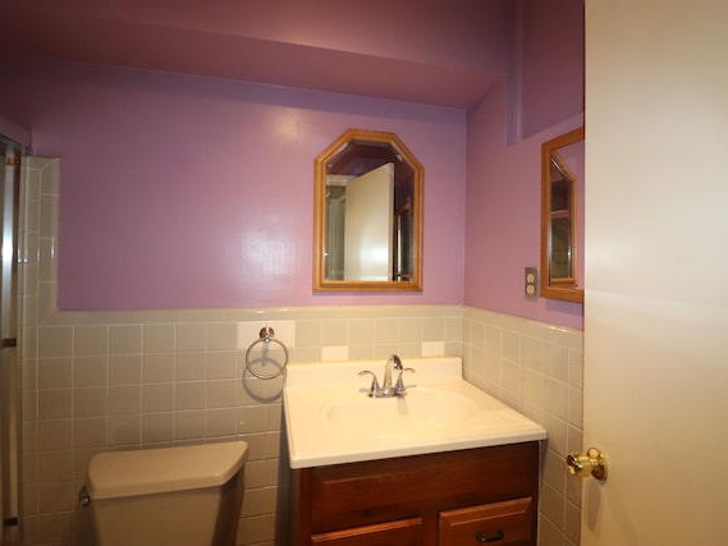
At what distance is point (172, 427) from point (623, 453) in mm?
1476

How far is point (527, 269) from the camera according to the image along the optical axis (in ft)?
4.30

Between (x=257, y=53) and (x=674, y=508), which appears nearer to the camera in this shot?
(x=674, y=508)

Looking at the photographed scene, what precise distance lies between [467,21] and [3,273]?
6.31 feet

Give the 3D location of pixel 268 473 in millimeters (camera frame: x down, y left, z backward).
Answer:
(820, 392, -1521)

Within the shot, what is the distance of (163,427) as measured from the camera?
57.1 inches

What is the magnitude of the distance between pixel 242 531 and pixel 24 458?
85 cm

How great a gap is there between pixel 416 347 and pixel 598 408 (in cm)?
96

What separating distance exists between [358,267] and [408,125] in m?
0.67

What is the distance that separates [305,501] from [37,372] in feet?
3.73

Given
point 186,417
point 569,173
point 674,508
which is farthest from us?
point 186,417

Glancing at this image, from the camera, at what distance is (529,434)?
114 cm

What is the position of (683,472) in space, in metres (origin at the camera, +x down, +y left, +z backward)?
(0.31, -0.50, -0.58)

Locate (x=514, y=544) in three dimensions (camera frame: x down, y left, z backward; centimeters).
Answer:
(84, -47, -116)

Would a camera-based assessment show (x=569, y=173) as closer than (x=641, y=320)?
No

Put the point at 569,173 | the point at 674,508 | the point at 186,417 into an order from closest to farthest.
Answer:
the point at 674,508, the point at 569,173, the point at 186,417

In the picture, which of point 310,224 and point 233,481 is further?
point 310,224

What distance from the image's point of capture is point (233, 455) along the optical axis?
52.3 inches

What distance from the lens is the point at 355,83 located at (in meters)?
1.49

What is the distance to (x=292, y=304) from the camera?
1.56 meters

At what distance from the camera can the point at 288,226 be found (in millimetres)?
1548

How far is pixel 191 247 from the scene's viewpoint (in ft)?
4.82

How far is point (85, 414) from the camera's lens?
140cm
